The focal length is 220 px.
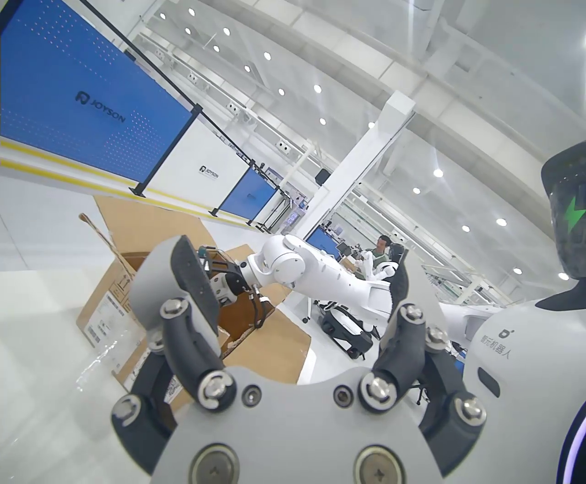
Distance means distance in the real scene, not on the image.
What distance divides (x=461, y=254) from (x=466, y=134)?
414.8 cm

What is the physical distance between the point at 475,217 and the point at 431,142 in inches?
123.49

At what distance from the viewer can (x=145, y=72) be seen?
166.4cm

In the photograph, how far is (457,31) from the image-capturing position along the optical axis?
17.391 feet

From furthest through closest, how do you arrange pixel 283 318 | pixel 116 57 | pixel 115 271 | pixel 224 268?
pixel 116 57, pixel 283 318, pixel 224 268, pixel 115 271

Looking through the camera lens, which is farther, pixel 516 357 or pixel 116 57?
pixel 116 57

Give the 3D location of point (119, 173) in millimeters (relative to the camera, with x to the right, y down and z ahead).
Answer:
(-1777, -680, 2071)

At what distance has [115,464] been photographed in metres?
0.252

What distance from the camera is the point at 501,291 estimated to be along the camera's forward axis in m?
7.466

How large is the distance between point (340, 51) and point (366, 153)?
134.81 inches

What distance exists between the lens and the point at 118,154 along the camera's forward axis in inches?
76.60

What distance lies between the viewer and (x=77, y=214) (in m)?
1.445

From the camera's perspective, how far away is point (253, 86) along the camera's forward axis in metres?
8.397

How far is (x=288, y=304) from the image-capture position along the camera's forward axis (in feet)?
9.724

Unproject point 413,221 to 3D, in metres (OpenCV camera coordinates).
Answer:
(4.428, -0.804, 8.398)

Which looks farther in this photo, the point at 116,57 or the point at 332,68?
the point at 332,68

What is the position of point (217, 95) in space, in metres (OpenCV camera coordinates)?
(-2.971, -5.349, 7.738)

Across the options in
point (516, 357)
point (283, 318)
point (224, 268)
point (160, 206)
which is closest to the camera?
point (516, 357)

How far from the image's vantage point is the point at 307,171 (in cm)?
845.1

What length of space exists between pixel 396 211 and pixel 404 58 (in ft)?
16.592

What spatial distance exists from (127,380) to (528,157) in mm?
8980

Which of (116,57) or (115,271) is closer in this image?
(115,271)

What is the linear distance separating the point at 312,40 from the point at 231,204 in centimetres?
682.9
